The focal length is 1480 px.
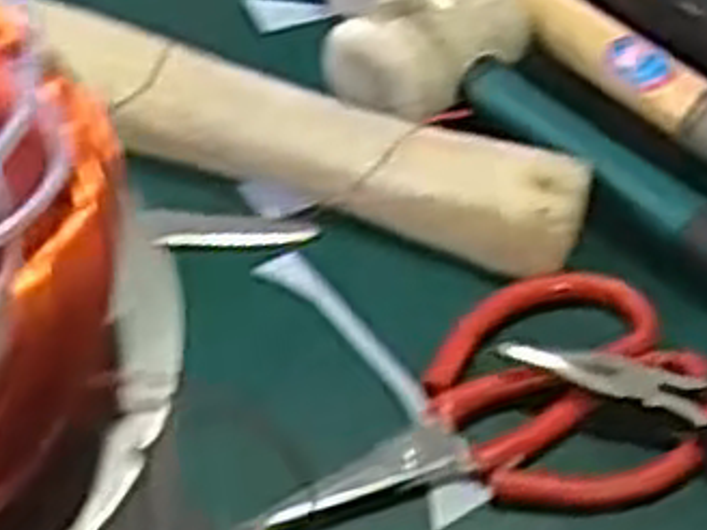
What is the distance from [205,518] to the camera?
43.1 centimetres

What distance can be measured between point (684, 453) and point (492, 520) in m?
0.062

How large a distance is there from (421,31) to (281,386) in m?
0.142

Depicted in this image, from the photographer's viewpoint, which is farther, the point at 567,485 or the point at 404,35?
the point at 404,35

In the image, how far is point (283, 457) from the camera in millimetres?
457

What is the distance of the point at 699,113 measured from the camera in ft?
1.765

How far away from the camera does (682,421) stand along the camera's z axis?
453mm

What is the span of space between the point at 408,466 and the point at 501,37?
7.15 inches

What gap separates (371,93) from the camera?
0.537 meters

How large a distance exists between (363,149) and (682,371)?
13.4cm

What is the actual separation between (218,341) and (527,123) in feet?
0.453

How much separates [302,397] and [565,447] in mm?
85

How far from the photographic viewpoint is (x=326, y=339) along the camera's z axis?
0.494 metres

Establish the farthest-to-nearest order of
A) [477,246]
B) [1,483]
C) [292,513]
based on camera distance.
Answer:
[477,246], [292,513], [1,483]

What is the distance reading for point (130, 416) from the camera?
0.287 meters

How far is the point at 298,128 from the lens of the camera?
1.715 ft

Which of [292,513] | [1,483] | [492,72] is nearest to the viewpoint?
[1,483]

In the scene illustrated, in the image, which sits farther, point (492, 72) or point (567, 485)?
point (492, 72)

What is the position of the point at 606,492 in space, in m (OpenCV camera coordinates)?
(0.077, 0.069, 0.448)

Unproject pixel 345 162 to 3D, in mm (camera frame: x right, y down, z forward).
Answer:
(-3, -36, 517)

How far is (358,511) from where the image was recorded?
1.454ft

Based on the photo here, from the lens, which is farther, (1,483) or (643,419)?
(643,419)

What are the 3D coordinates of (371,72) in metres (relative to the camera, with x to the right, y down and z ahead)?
(0.007, -0.069, 0.536)
